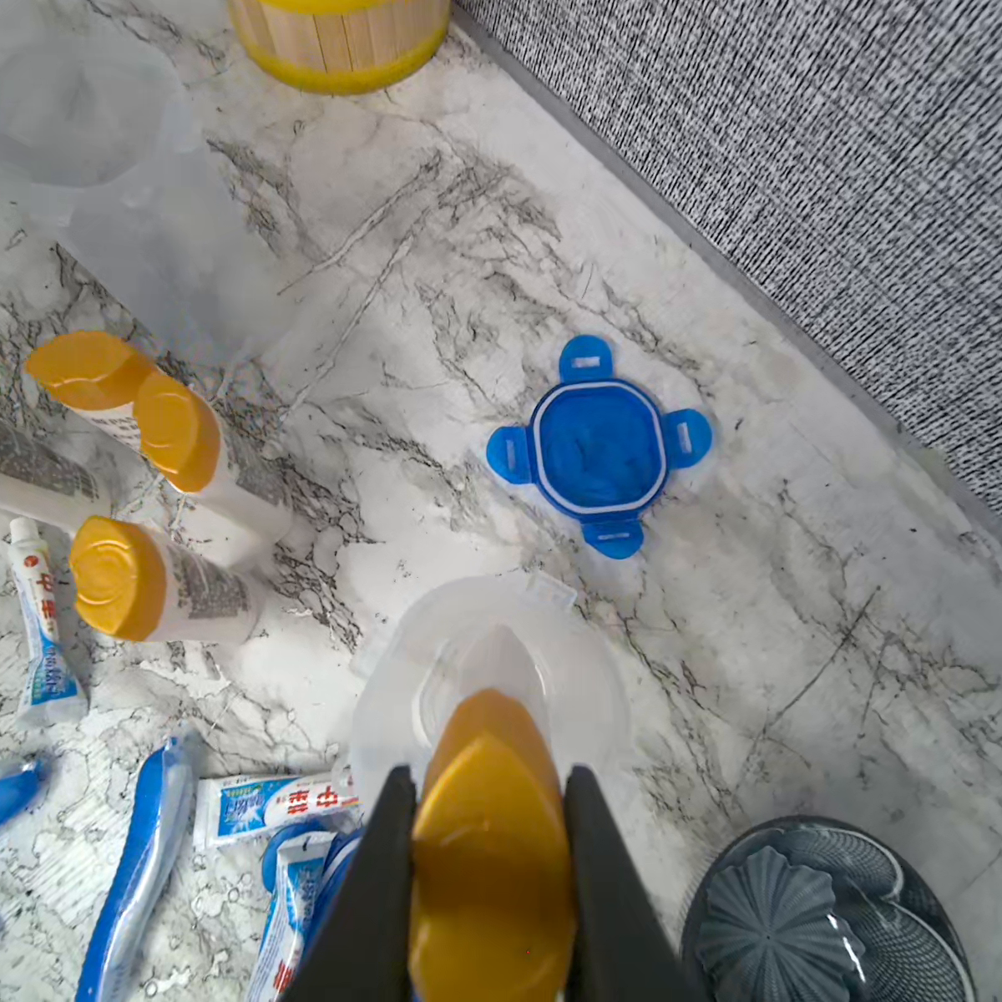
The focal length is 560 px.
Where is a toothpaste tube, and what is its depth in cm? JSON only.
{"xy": [53, 697], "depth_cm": 27.6}
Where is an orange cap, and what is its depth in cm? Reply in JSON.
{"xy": [118, 569], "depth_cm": 19.2}
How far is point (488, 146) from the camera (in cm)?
40.6
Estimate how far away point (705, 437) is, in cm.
33.3
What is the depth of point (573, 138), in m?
0.411
